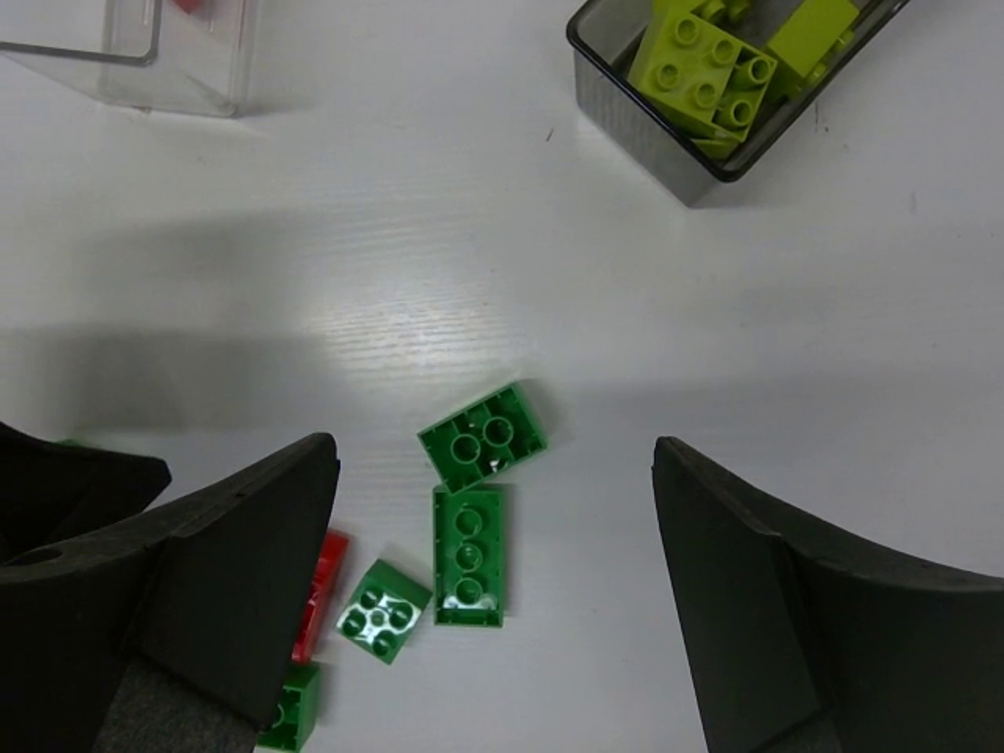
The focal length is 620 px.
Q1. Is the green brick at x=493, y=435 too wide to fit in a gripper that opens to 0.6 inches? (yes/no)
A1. Yes

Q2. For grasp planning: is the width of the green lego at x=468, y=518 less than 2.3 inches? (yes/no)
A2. Yes

